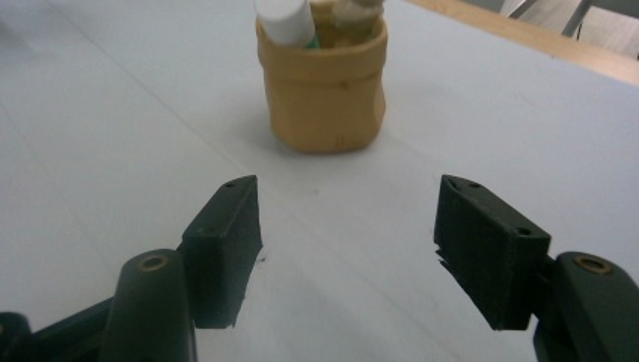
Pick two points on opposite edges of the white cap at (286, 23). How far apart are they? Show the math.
Real size: about 2.6 cm
Edges: (261, 23), (312, 23)
Size in the image = 312 - 261 = 51 px
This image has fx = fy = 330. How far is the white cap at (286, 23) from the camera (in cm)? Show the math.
Depth = focal length * real size / size in the image = 330 * 2.6 / 51 = 16.8 cm
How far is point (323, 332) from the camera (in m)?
0.16
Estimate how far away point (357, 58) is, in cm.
17.5
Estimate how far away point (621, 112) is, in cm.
26.3
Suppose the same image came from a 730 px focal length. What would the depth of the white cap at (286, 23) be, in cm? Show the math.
Depth = focal length * real size / size in the image = 730 * 2.6 / 51 = 37.2 cm
